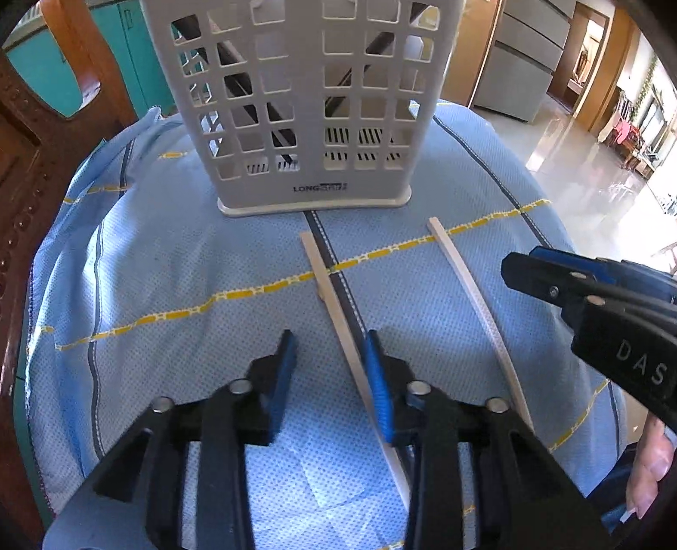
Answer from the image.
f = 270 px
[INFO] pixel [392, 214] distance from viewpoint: 17 cm
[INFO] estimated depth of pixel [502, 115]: 132 cm
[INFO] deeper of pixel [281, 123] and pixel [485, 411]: Pixel [281, 123]
